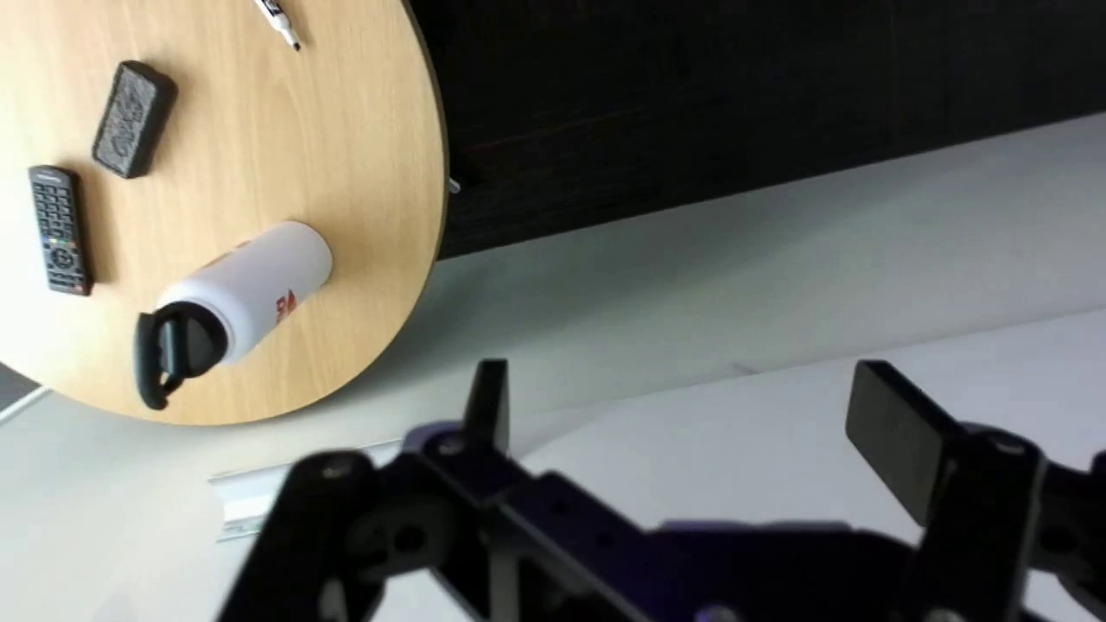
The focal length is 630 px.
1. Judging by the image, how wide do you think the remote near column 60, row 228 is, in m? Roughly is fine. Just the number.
0.05
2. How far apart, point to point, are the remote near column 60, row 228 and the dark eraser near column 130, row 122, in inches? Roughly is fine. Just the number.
7
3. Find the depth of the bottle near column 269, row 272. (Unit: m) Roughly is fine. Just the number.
0.65
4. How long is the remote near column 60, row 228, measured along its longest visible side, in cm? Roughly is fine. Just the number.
15
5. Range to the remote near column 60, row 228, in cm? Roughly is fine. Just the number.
75
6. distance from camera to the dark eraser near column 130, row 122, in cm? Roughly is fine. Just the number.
69
